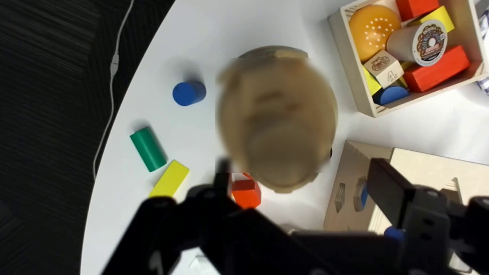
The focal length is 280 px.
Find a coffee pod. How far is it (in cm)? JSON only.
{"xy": [416, 42], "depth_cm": 31.3}
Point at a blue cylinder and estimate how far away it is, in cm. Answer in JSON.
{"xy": [189, 91], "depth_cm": 34.3}
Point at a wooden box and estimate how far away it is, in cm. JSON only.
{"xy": [464, 36], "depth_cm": 32.8}
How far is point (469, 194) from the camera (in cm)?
27.6
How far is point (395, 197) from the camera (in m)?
0.131
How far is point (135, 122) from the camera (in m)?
0.420
